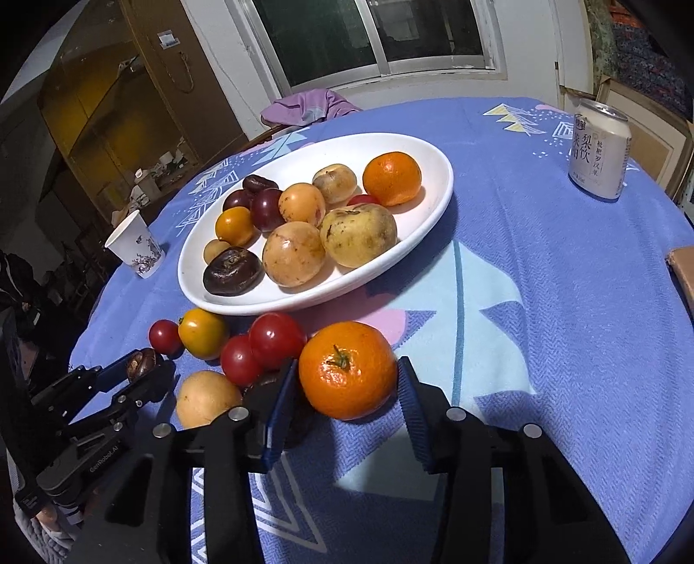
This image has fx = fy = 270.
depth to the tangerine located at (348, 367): 4 in.
